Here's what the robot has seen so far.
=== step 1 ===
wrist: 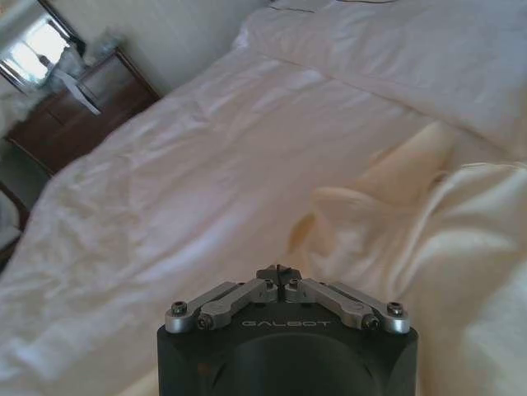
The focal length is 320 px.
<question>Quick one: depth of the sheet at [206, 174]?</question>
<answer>65.0 cm</answer>
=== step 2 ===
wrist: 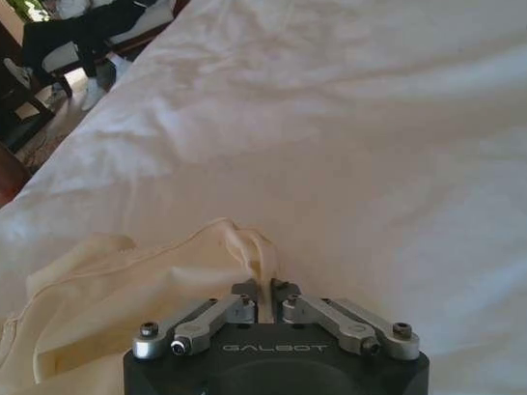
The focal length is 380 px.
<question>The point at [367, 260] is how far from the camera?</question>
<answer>25.2 cm</answer>
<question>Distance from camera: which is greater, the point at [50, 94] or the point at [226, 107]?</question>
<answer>the point at [50, 94]</answer>
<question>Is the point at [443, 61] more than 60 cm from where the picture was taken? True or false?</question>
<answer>false</answer>
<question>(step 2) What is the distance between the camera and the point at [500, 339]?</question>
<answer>19.2 cm</answer>
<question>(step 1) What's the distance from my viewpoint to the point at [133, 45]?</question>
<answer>293.7 cm</answer>
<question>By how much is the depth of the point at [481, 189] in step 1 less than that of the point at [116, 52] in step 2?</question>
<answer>268.4 cm</answer>
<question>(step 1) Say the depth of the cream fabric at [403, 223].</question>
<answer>29.7 cm</answer>
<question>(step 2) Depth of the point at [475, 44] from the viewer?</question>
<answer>36.7 cm</answer>
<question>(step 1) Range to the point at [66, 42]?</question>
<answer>261.7 cm</answer>
